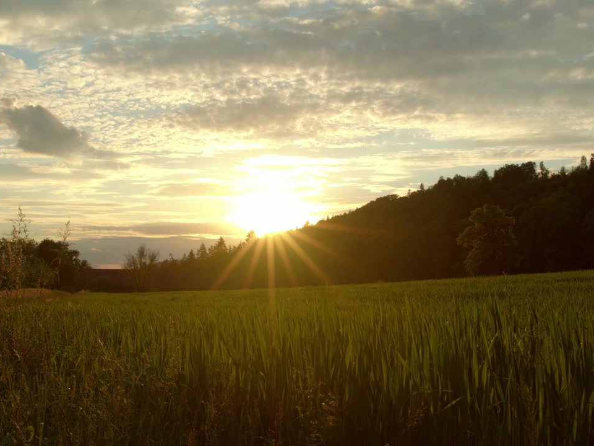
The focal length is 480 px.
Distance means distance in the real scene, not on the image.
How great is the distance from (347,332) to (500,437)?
2.04 metres

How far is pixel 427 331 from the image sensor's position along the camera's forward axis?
14.3 ft

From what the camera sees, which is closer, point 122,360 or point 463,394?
point 463,394

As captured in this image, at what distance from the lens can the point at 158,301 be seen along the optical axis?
18550 millimetres

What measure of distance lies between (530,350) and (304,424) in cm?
192

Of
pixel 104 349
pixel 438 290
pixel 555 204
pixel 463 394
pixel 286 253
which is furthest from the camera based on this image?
pixel 286 253

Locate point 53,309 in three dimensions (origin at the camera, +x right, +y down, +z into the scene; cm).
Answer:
(-441, 157, 840)

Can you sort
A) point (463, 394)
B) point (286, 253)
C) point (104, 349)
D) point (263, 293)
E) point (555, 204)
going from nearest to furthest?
point (463, 394) → point (104, 349) → point (263, 293) → point (555, 204) → point (286, 253)

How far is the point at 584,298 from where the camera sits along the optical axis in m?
8.27

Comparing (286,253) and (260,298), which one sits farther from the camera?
(286,253)

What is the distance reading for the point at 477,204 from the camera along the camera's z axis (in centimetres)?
8129

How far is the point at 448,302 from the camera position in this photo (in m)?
8.38

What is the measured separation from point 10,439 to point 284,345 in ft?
7.29

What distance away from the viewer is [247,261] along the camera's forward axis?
76.0 metres

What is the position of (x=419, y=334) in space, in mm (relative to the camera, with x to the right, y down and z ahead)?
(1131, 1036, 4496)

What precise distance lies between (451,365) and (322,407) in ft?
3.45

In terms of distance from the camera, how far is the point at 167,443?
10.7 ft

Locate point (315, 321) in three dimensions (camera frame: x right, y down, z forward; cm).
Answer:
(20, 109, 528)

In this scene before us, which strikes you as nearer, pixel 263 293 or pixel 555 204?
pixel 263 293

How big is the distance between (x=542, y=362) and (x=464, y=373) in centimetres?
48

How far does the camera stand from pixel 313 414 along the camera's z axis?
333 cm

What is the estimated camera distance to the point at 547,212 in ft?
199

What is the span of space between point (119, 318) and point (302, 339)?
4329 mm
